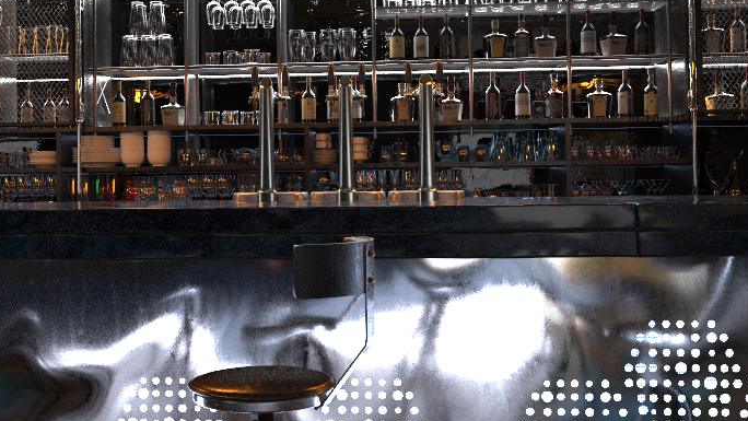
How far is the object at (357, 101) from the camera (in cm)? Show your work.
Edges: (357, 76), (356, 121)
Actual size ≈ 27.3 cm
Apparent size = √((357 − 356)² + (121 − 76)²) = 45 px
Focal length ≈ 970 px
Distance = focal length × actual size ÷ apparent size = 970 × 27.3 ÷ 45 = 588.5 cm
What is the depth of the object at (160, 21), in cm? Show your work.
Edges: (156, 2), (160, 36)
Actual size ≈ 21.3 cm
Apparent size = √((160 − 156)² + (36 − 2)²) = 34 px
Distance = focal length × actual size ÷ apparent size = 970 × 21.3 ÷ 34 = 607.7 cm
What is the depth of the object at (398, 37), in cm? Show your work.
Edges: (397, 15), (397, 60)
Actual size ≈ 27.5 cm
Apparent size = 60 − 15 = 45 px
Distance = focal length × actual size ÷ apparent size = 970 × 27.5 ÷ 45 = 592.8 cm
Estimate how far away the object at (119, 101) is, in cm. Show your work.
Edges: (118, 82), (118, 126)
Actual size ≈ 27.5 cm
Apparent size = 126 − 82 = 44 px
Distance = focal length × actual size ÷ apparent size = 970 × 27.5 ÷ 44 = 606.2 cm
